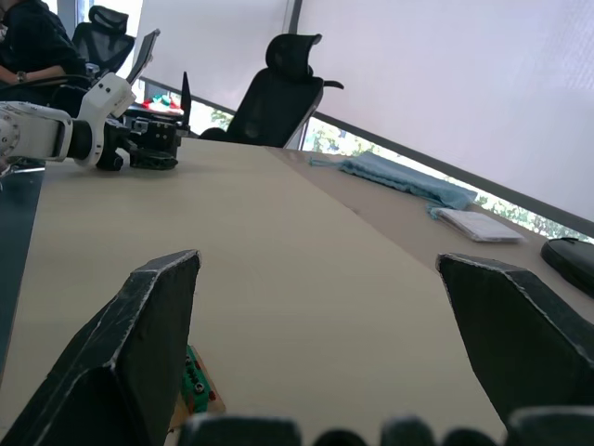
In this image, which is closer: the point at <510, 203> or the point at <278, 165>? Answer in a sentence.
The point at <278, 165> is closer.
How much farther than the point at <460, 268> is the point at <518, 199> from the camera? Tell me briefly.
by 776 mm
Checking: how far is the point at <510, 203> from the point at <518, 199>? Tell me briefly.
approx 24 mm
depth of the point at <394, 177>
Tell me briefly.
755 mm from the camera.
